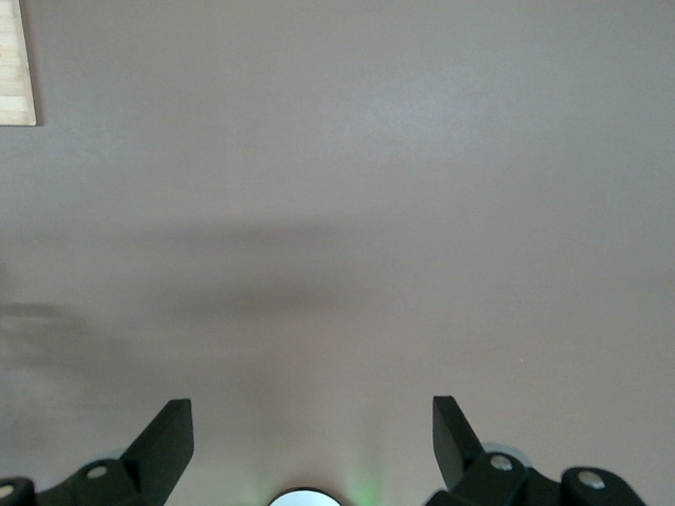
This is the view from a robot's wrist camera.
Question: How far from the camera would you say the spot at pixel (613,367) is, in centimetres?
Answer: about 62 cm

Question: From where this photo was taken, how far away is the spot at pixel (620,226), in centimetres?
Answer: about 57 cm

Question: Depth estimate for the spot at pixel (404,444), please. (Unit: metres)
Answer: about 0.66 m

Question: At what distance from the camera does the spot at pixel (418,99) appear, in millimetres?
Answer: about 545 mm

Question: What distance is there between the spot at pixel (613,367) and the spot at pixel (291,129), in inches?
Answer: about 24 in

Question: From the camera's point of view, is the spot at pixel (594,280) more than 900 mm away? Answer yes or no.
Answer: no

